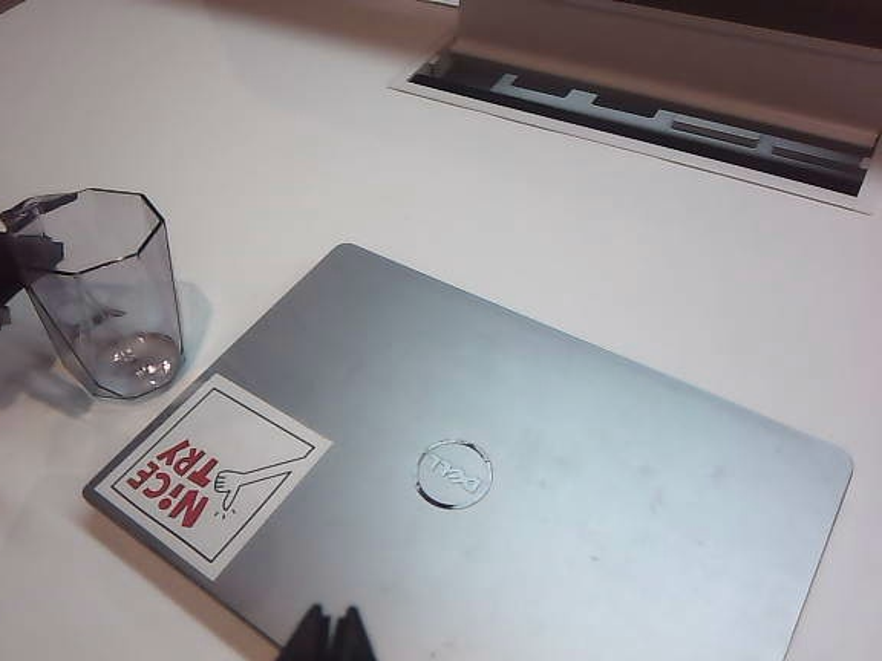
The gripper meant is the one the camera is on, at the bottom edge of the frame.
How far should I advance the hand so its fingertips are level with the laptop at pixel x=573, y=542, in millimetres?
Along where the gripper points, the separation between its tips and the laptop at pixel x=573, y=542 is 175 mm.
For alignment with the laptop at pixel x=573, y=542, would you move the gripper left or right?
With respect to the fingers, the laptop at pixel x=573, y=542 is located on the right.
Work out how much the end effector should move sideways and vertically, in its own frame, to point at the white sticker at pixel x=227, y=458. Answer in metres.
To center the white sticker at pixel x=227, y=458 on the tool axis, the gripper moves 0.089 m left and 0.156 m down.
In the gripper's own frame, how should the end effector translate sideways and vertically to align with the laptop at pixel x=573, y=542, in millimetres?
To center the laptop at pixel x=573, y=542 on the tool axis, the gripper moves 86 mm right and 161 mm down.
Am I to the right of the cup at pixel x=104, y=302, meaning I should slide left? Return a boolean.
True
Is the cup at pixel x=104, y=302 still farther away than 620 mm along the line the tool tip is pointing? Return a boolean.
False
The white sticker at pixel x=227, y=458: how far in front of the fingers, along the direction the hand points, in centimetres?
Depth-wise, along the approach, the white sticker at pixel x=227, y=458 lies in front of the fingers by 22.8 cm.
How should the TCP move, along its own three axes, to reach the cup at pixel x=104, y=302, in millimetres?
The hand-frame displacement from the fingertips to the cup at pixel x=104, y=302 is 152 mm left, 82 mm down and 265 mm forward.
